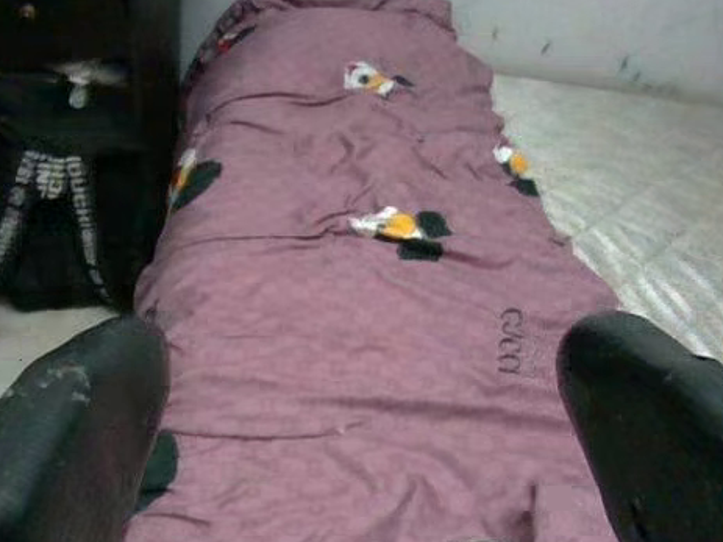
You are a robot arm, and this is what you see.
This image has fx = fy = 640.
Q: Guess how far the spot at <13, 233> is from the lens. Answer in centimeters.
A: 104.9 centimeters.
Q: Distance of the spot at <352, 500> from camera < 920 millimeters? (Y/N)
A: Y.
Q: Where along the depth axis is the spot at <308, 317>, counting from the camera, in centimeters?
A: 63.8 centimeters.
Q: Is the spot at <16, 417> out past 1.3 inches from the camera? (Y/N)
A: Y.
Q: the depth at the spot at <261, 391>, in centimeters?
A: 54.4 centimeters.
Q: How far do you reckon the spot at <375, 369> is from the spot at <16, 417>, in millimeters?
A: 535 millimeters.
